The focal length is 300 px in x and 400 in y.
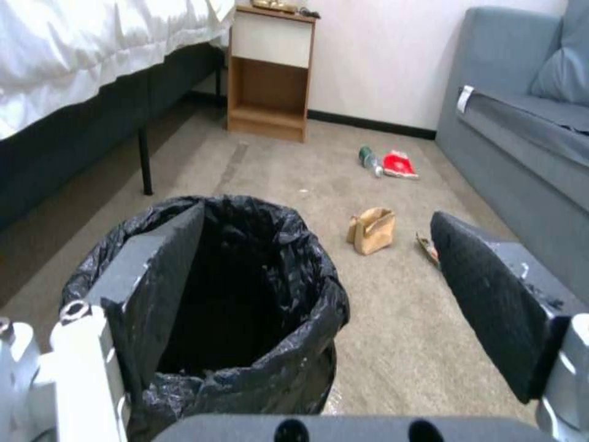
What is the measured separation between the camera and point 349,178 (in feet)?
4.19

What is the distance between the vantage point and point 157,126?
1.42 meters

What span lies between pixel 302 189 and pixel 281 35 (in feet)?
1.94

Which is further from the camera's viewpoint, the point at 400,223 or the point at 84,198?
the point at 400,223

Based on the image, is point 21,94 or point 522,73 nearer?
point 21,94

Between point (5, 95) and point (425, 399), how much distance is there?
0.75 m

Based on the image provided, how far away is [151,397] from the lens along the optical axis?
0.665ft

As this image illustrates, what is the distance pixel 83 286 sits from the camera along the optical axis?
11.04 inches

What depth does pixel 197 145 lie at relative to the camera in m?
1.32

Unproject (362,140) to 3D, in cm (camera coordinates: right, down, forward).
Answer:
(38.2, -33.6, 167.4)

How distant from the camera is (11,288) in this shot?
617mm

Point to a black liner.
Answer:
(316, 298)

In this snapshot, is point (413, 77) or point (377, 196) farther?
point (413, 77)

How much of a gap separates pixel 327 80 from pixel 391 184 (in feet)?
2.48

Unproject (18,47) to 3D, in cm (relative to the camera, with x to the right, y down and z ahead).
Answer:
(-35.9, -16.9, 38.4)

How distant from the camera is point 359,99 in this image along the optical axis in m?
1.81

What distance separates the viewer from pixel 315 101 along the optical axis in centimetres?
182.9

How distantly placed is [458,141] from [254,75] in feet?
3.71
